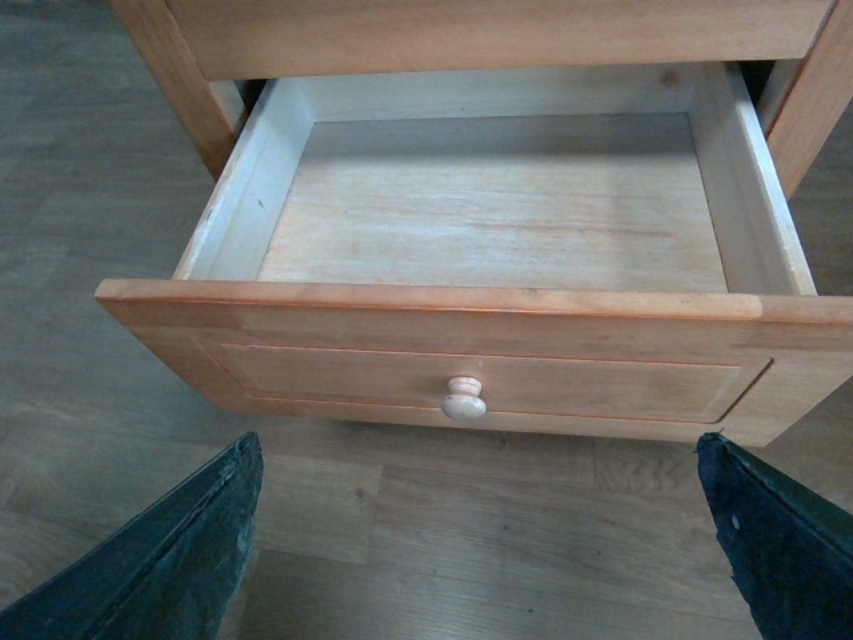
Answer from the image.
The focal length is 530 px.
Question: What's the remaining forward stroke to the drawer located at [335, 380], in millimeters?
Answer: ~180 millimeters

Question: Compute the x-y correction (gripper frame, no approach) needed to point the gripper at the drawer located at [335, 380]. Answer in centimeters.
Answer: 6.3 centimeters to the left / 11.5 centimeters down

